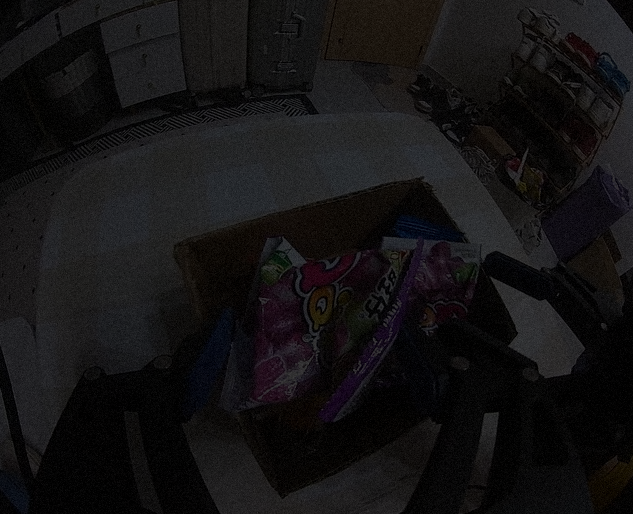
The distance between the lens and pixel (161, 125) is 95.0 cm.
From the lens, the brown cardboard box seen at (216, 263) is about 19.4 cm away.
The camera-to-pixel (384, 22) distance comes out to 123.8 cm.
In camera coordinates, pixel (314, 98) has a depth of 117.1 cm.
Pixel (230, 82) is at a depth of 99.4 cm.
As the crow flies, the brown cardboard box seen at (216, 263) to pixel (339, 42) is 185.4 cm.
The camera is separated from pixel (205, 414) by 19.6 cm.
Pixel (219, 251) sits 18.5 cm from the camera.
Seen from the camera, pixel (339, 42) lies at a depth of 133.8 cm.
